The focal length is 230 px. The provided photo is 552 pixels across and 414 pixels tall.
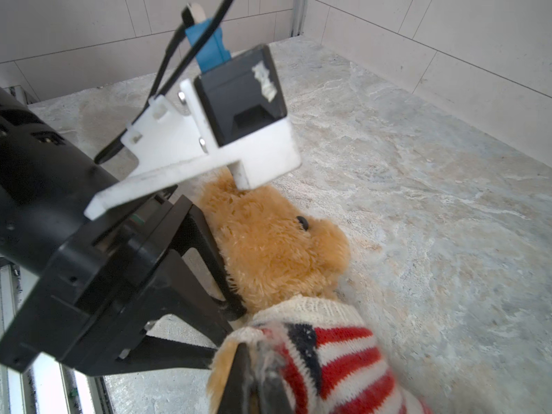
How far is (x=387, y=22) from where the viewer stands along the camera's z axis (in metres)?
0.598

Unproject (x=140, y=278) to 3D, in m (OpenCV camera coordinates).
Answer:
(-0.059, 0.029, 0.094)

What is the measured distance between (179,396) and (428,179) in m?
0.439

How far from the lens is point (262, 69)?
95 millimetres

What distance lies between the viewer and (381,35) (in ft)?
2.022

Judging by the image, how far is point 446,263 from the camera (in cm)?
31.7

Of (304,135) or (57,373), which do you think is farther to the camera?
(304,135)

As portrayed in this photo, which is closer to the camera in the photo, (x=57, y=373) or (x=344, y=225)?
(x=57, y=373)

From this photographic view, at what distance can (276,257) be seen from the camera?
0.151m

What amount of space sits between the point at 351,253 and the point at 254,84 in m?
0.257

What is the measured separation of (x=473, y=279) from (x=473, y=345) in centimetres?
7.8

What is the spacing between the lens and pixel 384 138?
46.4 centimetres

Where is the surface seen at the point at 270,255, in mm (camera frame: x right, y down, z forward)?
(-5, 31, 151)

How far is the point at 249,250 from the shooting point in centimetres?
15.1

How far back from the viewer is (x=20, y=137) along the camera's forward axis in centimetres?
9.5

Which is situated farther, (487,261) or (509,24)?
(509,24)

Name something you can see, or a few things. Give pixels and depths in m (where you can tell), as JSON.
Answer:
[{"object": "teddy bear", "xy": [269, 243], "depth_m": 0.155}, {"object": "red-and-white striped sweater", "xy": [341, 358]}]

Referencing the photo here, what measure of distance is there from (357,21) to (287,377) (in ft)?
2.517
